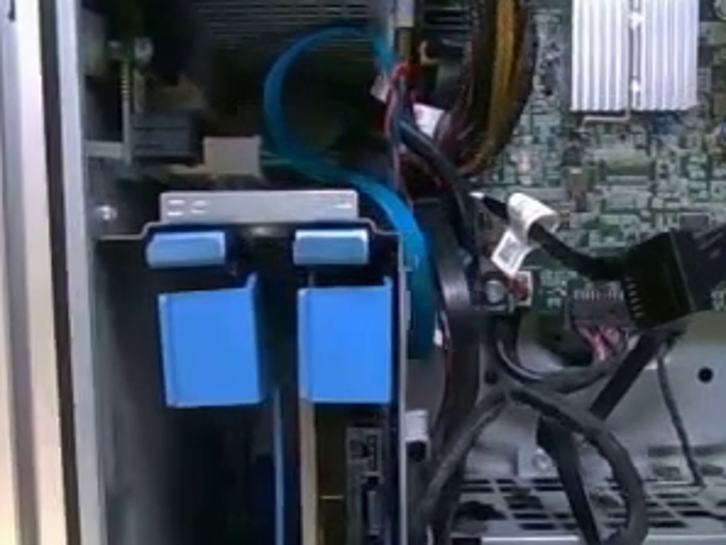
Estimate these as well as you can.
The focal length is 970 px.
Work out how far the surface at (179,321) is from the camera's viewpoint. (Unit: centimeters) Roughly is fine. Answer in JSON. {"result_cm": 22}
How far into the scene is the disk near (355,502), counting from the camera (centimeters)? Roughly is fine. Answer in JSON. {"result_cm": 22}
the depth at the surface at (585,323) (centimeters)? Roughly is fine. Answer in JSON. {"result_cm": 34}
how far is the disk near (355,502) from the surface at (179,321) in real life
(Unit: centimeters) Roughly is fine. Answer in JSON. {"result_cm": 6}
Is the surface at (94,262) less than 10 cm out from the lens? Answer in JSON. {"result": false}
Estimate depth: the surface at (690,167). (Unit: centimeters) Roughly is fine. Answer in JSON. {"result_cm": 35}
